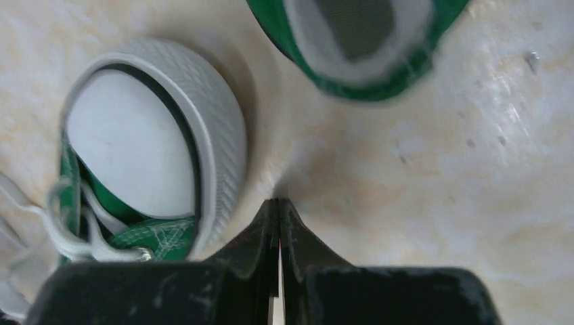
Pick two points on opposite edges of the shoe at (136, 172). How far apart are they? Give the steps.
True span ≈ 8.6 cm
Edges: (63, 113), (217, 238)
Span in the image = √((217 − 63)² + (238 − 113)²) = 198 px
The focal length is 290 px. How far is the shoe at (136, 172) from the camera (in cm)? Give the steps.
Distance from the camera = focal length × true span / span in the image = 290 × 8.6 / 198 = 12.6 cm
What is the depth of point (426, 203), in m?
0.128
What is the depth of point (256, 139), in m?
0.140
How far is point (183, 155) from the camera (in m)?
0.110
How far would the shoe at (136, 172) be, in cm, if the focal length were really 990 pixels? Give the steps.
Distance from the camera = focal length × true span / span in the image = 990 × 8.6 / 198 = 43.0 cm
